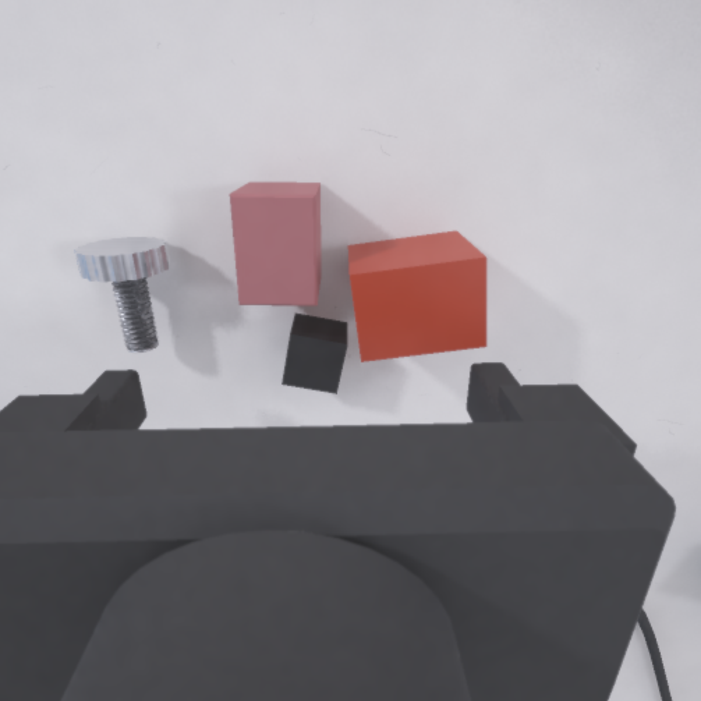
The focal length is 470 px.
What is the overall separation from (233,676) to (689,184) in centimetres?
19.7

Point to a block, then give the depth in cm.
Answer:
(315,353), 16.8 cm

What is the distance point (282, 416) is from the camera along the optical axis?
0.20 m

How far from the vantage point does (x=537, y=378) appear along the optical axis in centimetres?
19.8

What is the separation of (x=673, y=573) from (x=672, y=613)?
0.03m

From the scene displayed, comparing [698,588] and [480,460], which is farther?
[698,588]

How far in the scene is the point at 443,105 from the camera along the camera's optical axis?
15.3 centimetres

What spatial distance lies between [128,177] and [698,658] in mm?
388

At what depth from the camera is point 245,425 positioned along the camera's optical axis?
0.674 feet

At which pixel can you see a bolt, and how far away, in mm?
(128, 294), 158 mm

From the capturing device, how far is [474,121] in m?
0.15

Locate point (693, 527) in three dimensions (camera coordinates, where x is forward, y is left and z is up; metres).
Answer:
(0.236, -0.168, -0.087)

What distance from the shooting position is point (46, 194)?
0.16 m

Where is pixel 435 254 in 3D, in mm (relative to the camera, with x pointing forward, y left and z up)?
(145, -26, 30)

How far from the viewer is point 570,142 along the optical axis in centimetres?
15.9

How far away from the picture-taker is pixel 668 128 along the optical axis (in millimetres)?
157

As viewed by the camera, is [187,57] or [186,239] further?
[186,239]

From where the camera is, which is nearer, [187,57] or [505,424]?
[505,424]

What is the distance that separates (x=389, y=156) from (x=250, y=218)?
0.06 meters
